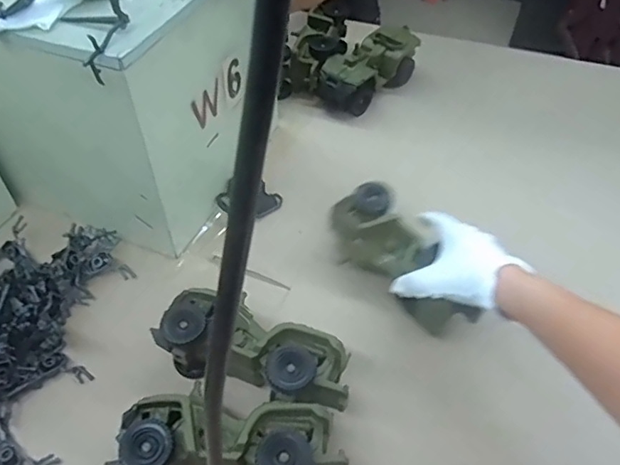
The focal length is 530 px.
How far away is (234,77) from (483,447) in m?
0.48

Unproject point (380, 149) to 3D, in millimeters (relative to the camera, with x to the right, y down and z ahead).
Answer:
(110, -130, 840)

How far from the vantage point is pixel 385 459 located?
0.50m

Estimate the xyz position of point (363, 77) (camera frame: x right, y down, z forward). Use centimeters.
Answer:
(8.0, -23.4, 80.4)

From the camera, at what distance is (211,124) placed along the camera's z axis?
2.138 feet

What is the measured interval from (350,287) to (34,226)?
0.43 meters

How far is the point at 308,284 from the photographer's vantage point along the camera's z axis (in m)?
0.63

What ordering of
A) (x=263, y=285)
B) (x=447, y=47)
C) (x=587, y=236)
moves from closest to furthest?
(x=263, y=285) < (x=587, y=236) < (x=447, y=47)

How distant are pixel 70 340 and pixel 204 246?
0.626 feet

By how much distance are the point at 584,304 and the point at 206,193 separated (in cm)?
45.2

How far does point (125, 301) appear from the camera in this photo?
0.62 m

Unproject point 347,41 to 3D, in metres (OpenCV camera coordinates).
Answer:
(0.068, -0.354, 0.982)

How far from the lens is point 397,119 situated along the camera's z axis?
869 mm

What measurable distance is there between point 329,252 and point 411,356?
164mm

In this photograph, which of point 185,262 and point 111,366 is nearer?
point 111,366

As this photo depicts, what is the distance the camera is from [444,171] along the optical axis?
86.1 cm

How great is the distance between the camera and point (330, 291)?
62.4cm

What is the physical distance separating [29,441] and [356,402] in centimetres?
32.1

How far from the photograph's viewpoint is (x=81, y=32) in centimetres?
47.5

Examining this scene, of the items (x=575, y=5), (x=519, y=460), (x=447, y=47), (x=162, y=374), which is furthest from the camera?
(x=575, y=5)

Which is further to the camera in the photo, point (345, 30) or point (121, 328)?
point (345, 30)

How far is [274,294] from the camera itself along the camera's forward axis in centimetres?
61.5
